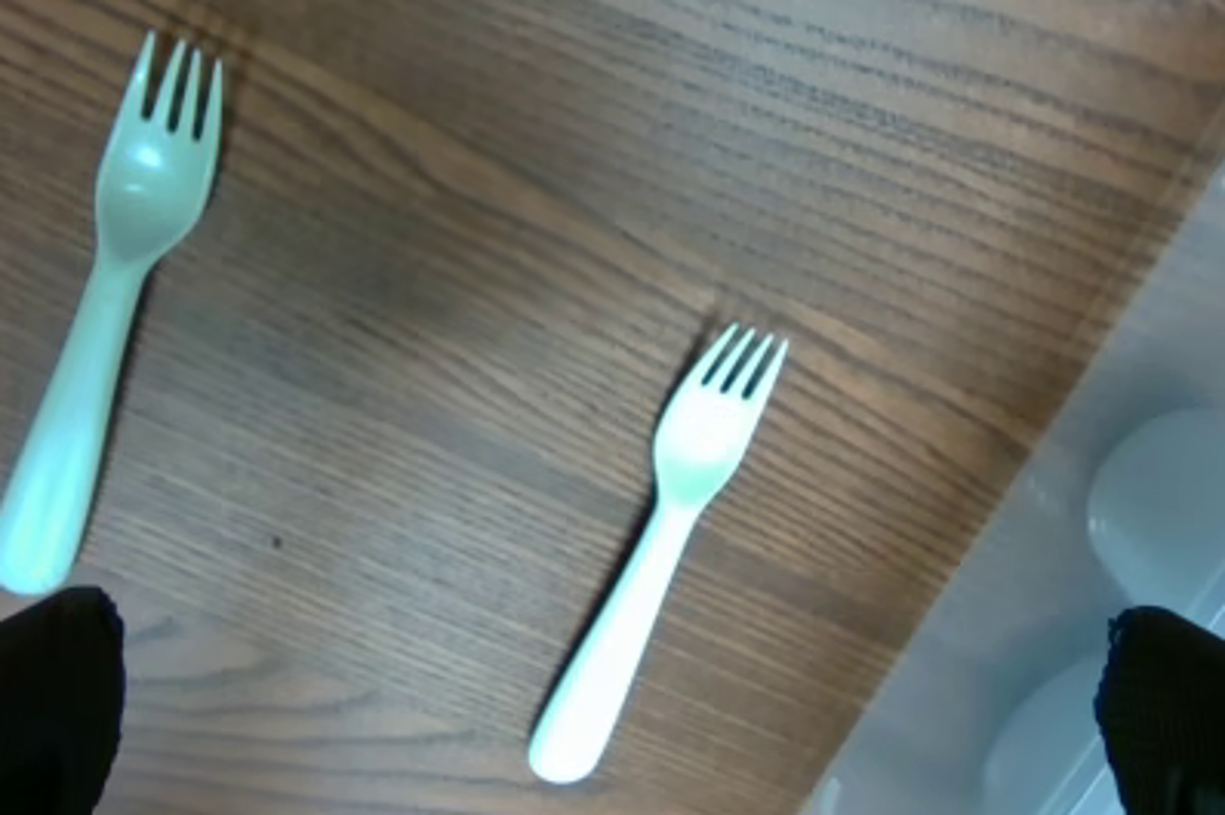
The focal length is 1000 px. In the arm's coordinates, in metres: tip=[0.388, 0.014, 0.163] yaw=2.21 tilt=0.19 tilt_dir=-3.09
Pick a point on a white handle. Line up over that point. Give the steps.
White handle: at (577, 718)
Going straight down, the gripper lands at: (546, 222)
Gap right in the picture ≈ 0.008 m
Gap up in the picture ≈ -0.152 m
Picture right, in the arm's axes = (cos(yaw), sin(yaw)) = (cos(2.21), sin(2.21)) = (-0.597, 0.803)
Picture up, in the arm's axes = (-sin(yaw), cos(yaw)) = (-0.803, -0.597)
Move = gap right · picture right + gap up · picture up = 0.008 · (-0.597, 0.803) + (-0.152) · (-0.803, -0.597) = (0.117, 0.097) m
New position = tip + move = (0.388, 0.014) + (0.117, 0.097) = (0.505, 0.111) m
Distance to move = √(0.117² + 0.097²) = 0.152 m
Lined up to begin with (within 0.02 m)? 0.152 ≥ 0.02, so no
